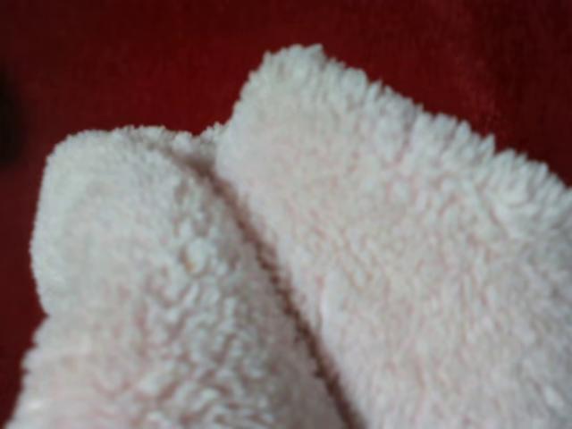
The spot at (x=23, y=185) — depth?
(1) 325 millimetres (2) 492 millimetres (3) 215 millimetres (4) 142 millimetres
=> 4
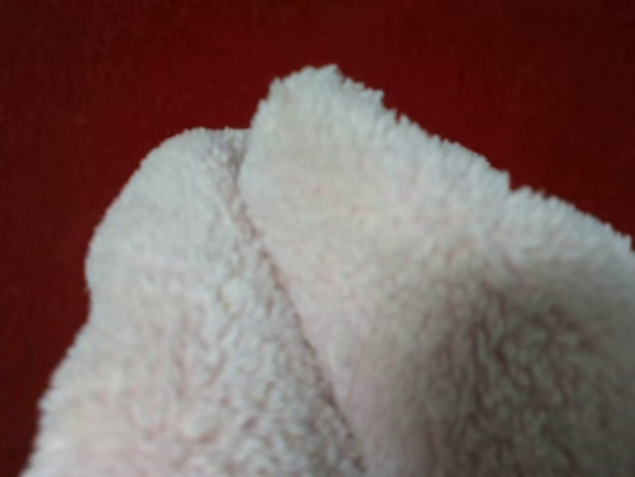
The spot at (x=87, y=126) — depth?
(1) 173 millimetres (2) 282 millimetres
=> 1
